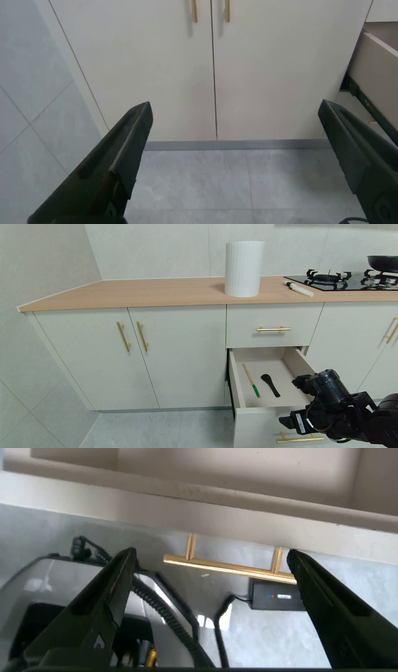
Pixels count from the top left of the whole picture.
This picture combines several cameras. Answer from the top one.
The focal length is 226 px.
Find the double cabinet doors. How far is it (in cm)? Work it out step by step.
Pixel: (277, 61)
Edge pixels: (80, 66), (346, 66)
Apparent span = 346 - 80 = 266 px
Actual span ~ 79.3 cm
Distance = focal length * actual span / apparent span = 226 * 79.3 / 266 = 67.4 cm
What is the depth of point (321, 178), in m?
0.858
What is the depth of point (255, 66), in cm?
67.3
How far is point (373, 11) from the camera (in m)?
0.575
